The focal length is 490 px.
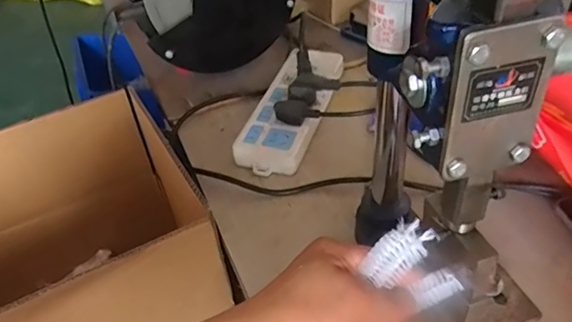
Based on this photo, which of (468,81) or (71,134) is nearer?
(468,81)

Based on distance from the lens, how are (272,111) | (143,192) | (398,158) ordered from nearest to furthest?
1. (398,158)
2. (272,111)
3. (143,192)

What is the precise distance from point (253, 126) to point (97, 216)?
354 millimetres

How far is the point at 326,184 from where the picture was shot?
544 millimetres

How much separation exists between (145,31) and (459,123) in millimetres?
594

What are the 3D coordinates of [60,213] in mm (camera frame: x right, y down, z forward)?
(-349, 81, 760)

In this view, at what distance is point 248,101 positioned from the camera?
2.308 ft

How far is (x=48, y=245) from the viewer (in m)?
0.775

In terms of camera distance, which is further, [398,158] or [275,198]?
[275,198]

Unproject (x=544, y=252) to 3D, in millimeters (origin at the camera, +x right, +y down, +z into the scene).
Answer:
(239, 84, 454)

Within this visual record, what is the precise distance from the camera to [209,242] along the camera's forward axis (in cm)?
48.6

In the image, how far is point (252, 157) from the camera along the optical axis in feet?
1.890

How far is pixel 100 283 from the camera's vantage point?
0.453 metres

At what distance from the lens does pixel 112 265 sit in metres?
0.448

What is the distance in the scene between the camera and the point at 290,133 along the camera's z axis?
58.3cm

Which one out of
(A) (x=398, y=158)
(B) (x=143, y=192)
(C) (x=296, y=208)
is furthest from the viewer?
(B) (x=143, y=192)

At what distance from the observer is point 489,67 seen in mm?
229

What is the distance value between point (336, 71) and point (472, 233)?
0.425 meters

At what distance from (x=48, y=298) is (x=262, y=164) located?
0.257 metres

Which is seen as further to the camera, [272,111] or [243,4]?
[243,4]

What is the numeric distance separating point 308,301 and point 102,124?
52.5 centimetres

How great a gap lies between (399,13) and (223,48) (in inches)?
17.32

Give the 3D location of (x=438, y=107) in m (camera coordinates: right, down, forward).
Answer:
(0.079, -0.028, 0.256)
